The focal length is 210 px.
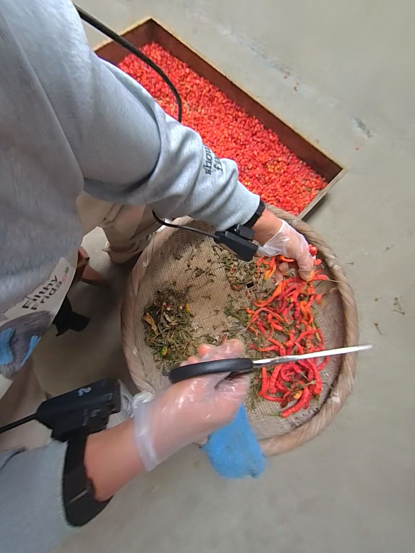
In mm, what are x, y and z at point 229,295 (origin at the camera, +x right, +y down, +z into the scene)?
(58, 51, 564)

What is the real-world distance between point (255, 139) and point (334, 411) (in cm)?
85.5

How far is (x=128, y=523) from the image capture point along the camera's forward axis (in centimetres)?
55.4

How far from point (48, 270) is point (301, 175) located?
0.821 metres

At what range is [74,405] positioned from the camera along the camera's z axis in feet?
0.677

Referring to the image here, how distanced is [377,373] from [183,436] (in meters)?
0.719

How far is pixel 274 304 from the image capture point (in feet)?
1.830

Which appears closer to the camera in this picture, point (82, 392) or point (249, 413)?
point (82, 392)

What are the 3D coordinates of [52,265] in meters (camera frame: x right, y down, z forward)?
(-0.139, -0.010, 0.191)

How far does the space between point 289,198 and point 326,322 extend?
423 millimetres

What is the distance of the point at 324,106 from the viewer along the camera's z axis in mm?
889

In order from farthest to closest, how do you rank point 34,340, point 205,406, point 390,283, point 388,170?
point 388,170
point 390,283
point 34,340
point 205,406

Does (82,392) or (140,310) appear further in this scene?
(140,310)

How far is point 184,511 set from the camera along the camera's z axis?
56.1cm

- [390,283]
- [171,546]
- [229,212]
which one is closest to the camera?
[229,212]

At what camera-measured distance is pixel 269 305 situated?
558mm

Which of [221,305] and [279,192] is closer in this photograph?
[221,305]

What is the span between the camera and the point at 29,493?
0.160 m

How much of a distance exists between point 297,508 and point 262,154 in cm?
107.1

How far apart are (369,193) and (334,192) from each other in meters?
0.137

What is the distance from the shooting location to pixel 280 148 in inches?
30.07

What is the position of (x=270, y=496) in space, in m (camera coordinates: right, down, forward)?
(0.168, 0.590, 0.570)

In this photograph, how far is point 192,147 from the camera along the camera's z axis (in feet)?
0.851
